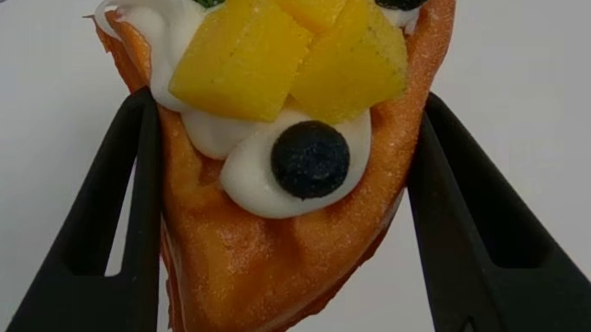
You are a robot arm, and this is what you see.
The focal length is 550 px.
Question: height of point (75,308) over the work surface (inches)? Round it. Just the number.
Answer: 8

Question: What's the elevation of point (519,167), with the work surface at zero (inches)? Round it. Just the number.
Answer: 0

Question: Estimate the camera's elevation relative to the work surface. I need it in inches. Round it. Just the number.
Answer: 11

